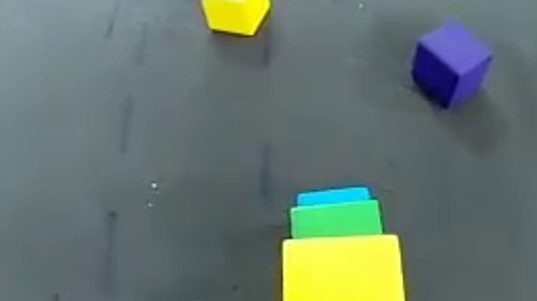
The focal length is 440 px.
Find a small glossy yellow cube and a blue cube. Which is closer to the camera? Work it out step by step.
Small glossy yellow cube: at (343, 293), depth ≈ 11.0 cm
Blue cube: at (449, 67), depth ≈ 21.2 cm
Comparison: 11.0 < 21.2
Closer to the camera: small glossy yellow cube
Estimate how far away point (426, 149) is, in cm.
22.6
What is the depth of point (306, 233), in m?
0.147
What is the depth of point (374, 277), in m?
0.111
